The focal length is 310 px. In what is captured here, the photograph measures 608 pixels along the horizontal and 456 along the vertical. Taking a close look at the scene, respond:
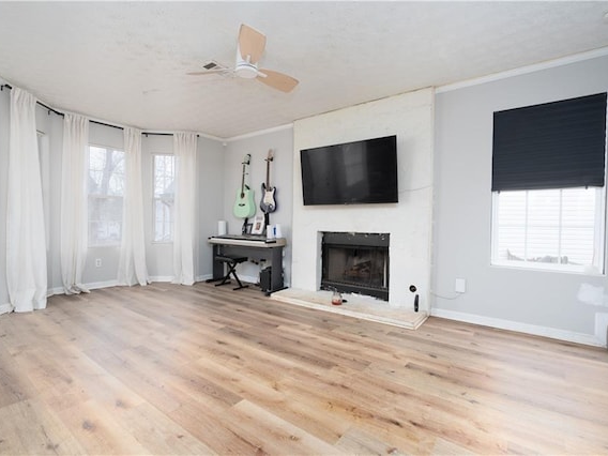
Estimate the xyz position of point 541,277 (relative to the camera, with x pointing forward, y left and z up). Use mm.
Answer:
(3005, -2262, -477)

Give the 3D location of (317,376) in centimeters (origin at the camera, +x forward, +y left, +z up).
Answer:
(213, -9, -104)

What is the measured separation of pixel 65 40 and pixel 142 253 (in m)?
3.15

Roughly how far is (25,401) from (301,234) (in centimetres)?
336

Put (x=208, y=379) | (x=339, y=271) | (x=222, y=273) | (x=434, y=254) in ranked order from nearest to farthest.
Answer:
1. (x=208, y=379)
2. (x=434, y=254)
3. (x=339, y=271)
4. (x=222, y=273)

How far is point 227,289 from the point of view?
4713 mm

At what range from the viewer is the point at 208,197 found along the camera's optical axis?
18.0 ft

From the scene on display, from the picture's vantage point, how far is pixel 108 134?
15.2 feet

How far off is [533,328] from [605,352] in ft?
1.63

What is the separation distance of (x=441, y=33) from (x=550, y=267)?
2.37 metres

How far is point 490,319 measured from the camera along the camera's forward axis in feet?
10.6

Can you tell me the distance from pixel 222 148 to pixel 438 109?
376cm

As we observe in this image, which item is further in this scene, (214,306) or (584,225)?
(214,306)

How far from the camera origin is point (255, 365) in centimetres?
226

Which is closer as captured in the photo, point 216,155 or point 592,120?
point 592,120

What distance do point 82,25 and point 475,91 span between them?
3.69 m

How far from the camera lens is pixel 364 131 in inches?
155

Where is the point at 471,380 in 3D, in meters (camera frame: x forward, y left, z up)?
(2.14, -1.14, -1.05)

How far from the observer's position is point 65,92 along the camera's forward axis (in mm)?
3540

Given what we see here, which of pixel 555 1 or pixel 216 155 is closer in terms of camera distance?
pixel 555 1

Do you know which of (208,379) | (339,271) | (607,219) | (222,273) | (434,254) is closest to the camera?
(208,379)

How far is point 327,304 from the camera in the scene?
380 cm

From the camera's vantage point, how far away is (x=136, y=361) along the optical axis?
2.27m
